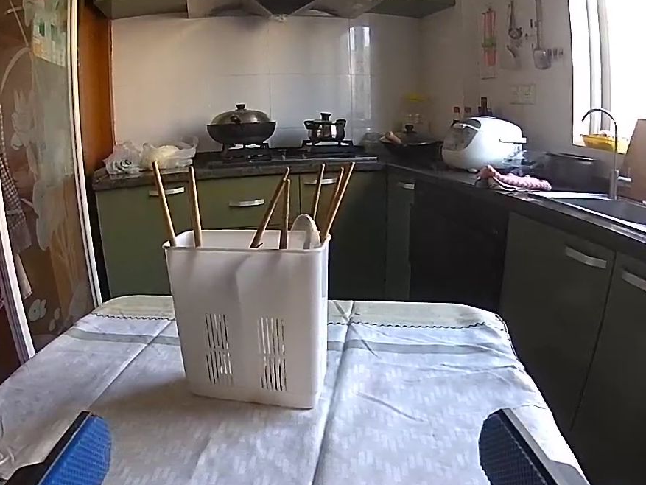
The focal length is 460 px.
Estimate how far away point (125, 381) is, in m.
0.475
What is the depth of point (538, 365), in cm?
105.9
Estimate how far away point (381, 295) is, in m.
2.172
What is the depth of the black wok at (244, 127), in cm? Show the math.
Physical span ≈ 30.8 cm
Endpoints: (208, 132), (275, 124)
Span in the image = sqrt((275 - 208)^2 + (132 - 124)^2) = 67 px
Depth = focal length * physical span / span in the image = 460 * 30.8 / 67 = 211.5 cm
